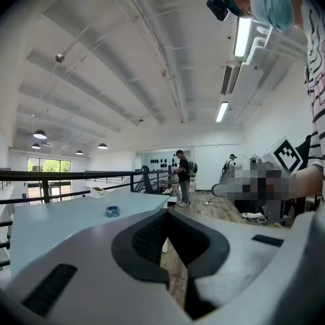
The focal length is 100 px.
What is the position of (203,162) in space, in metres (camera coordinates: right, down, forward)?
(1.974, 0.015, 4.389)

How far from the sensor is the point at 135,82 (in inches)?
98.75

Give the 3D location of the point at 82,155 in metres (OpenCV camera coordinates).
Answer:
(-6.043, -0.500, 6.083)

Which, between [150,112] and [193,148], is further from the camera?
[193,148]

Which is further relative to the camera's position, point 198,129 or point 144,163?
point 144,163

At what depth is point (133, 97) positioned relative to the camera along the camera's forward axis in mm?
3255

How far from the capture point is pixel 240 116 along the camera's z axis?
336.4cm

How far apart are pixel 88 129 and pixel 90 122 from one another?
84.8cm

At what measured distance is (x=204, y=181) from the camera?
4.287 m

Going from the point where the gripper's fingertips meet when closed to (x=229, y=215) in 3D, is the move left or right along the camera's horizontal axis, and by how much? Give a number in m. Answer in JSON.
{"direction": "right", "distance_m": 1.483}

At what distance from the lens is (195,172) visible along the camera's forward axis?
2.634 m

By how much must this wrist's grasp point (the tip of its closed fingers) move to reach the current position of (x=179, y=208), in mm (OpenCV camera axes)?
(475, 1264, 2441)

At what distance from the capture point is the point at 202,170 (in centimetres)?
437.8

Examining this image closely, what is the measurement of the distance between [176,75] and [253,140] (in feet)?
12.699

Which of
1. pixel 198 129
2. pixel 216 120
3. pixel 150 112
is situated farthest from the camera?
pixel 198 129

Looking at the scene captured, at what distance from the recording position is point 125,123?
16.773 feet

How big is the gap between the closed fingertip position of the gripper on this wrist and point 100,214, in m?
0.673

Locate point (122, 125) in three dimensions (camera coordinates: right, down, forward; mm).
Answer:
(-2404, -2197, 5390)

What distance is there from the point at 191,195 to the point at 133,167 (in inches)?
138.38

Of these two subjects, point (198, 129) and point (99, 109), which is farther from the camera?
point (198, 129)

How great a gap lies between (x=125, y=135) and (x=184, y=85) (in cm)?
446.7

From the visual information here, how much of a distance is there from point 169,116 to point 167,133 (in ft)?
3.000

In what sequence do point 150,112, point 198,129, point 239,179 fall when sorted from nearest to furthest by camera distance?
point 239,179, point 150,112, point 198,129

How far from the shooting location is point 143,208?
69.5cm

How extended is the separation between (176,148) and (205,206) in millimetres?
3519

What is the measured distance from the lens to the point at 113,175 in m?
1.474

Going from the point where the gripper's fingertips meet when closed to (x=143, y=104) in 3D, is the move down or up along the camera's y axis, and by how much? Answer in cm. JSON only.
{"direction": "up", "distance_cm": 230.8}
